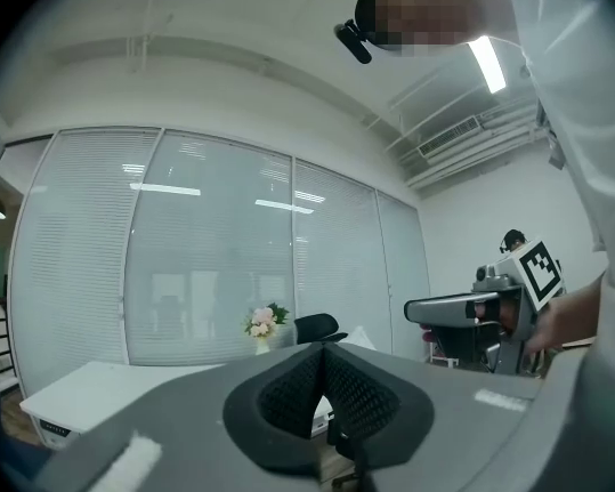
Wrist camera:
Of point (485, 239) and point (323, 300), which is a longer way from the camera?
A) point (323, 300)
B) point (485, 239)
B)
Of point (359, 109) and point (372, 303), which is a longer way from the camera?
A) point (359, 109)
B) point (372, 303)
A)
Of point (207, 284) and point (426, 156), which is a longer way from the camera?
A) point (207, 284)
B) point (426, 156)
B)
What's the distance from my viewpoint to point (398, 212)?
A) 0.21 m
B) 2.06 m
C) 0.45 m
D) 0.97 m
B)
Find the distance between point (372, 303) and point (426, 156).
A) 1.37 m
B) 0.57 m
C) 2.11 m
D) 0.88 m
C)
